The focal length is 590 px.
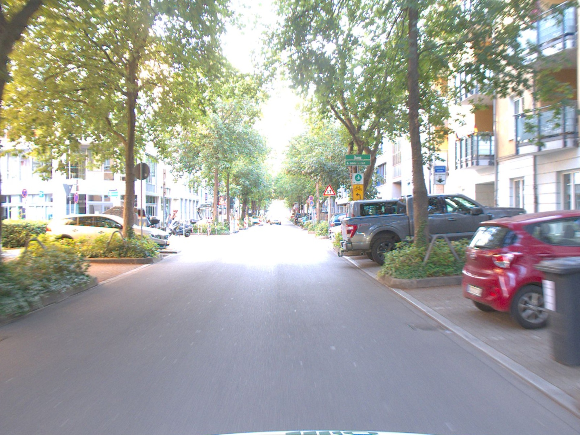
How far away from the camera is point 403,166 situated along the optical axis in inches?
1675

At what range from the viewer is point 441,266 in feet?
41.8

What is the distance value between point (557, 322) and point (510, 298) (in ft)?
5.65

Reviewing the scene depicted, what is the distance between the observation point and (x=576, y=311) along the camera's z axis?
5874 millimetres

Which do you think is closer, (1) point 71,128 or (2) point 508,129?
(1) point 71,128

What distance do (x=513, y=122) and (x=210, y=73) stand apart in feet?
44.9

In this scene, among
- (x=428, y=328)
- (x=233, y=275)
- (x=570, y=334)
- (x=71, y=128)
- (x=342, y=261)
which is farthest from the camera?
(x=71, y=128)

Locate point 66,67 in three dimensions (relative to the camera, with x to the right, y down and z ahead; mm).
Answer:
(-6611, -4220, 17423)

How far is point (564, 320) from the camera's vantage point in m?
5.99

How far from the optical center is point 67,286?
1168cm

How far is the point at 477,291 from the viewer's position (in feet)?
28.3

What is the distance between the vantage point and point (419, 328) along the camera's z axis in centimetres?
805

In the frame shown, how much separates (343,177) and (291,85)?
23.8m

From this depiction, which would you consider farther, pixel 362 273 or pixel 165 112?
pixel 165 112

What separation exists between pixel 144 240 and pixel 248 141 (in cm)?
2776

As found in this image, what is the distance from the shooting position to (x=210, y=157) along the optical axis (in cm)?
4408

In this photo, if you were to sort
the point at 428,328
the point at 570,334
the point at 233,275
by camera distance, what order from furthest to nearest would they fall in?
1. the point at 233,275
2. the point at 428,328
3. the point at 570,334

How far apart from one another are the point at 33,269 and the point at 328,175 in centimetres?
2668

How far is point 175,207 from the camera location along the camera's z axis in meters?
65.3

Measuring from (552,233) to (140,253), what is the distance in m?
13.8

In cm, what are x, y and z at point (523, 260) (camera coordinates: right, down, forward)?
(316, 55, 789)

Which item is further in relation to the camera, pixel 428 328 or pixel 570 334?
pixel 428 328

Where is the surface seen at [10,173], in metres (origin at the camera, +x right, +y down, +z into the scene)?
(-21.86, -3.27, 46.19)
